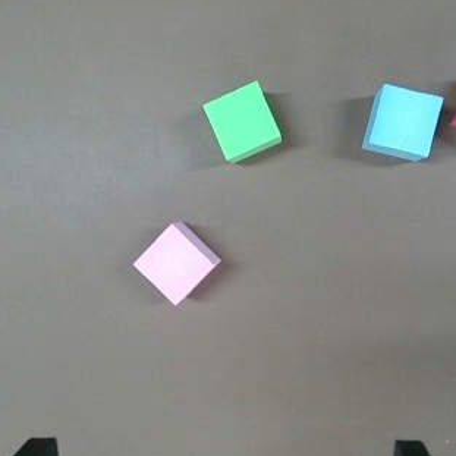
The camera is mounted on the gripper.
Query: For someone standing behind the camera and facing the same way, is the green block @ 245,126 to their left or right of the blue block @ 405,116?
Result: left
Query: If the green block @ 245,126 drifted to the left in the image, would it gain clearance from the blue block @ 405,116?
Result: yes
